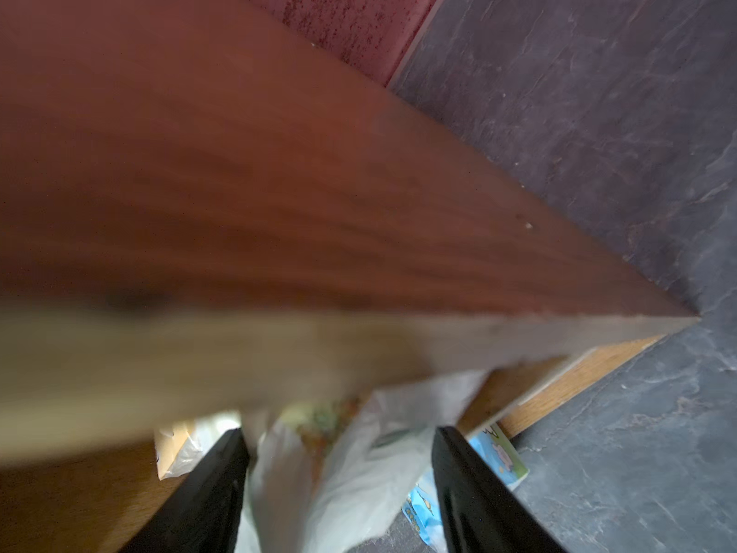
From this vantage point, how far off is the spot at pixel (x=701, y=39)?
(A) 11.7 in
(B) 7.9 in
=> B
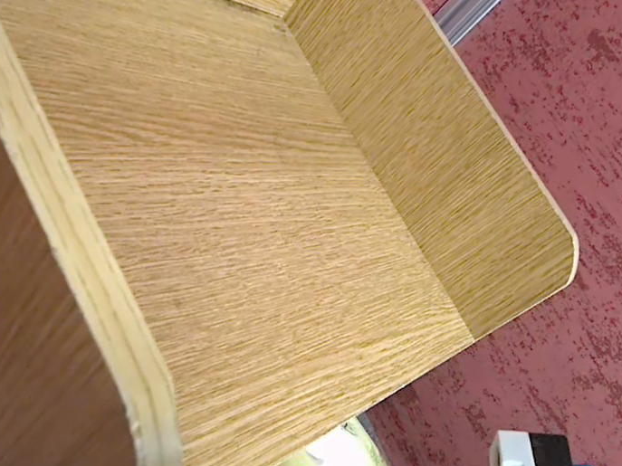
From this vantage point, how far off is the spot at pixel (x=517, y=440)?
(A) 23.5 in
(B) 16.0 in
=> B
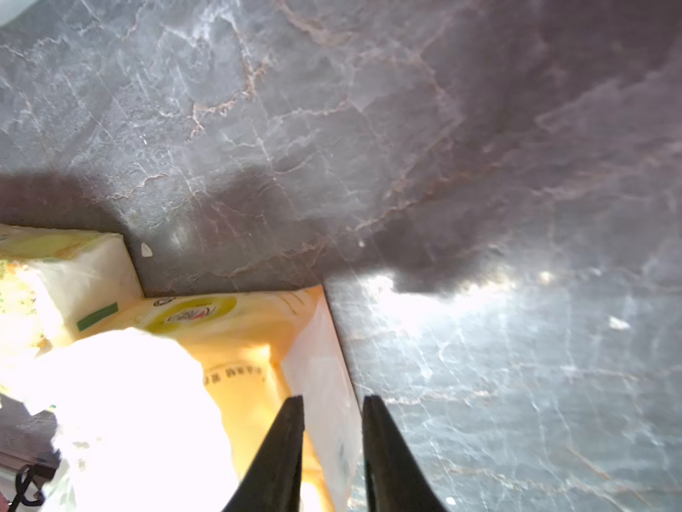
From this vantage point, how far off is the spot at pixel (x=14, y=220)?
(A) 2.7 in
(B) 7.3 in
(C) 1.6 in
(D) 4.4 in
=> B
